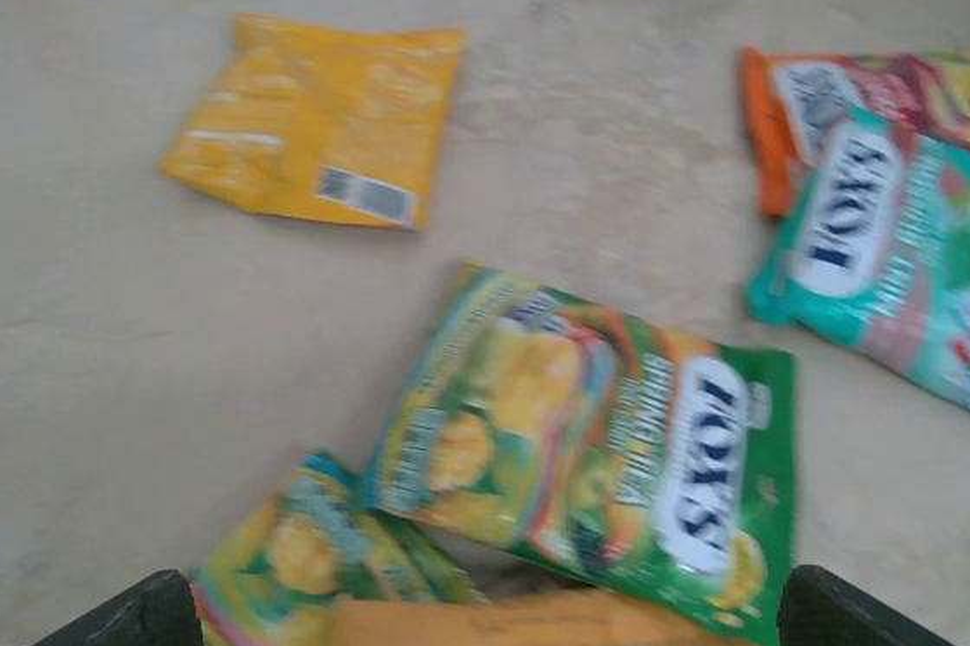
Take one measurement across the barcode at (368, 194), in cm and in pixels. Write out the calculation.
Physical size ≈ 4.8 cm
Edges: (321, 177), (412, 210)
Size in the image = √((412 − 321)² + (210 − 177)²) = 97 px
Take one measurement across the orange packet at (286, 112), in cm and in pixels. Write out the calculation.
Physical size ≈ 12.4 cm
Edges: (200, 103), (441, 130)
Size in the image = √((441 − 200)² + (130 − 103)²) = 243 px
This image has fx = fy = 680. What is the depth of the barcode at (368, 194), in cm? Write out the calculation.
Distance = focal length × physical size / size in the image = 680 × 4.8 / 97 = 33.6 cm
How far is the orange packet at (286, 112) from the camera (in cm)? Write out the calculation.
Distance = focal length × physical size / size in the image = 680 × 12.4 / 243 = 34.7 cm
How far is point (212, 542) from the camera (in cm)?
26.4
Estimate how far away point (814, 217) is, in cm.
32.0
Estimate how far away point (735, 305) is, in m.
0.333
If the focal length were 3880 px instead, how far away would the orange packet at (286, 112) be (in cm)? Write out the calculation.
Distance = focal length × physical size / size in the image = 3880 × 12.4 / 243 = 198.0 cm
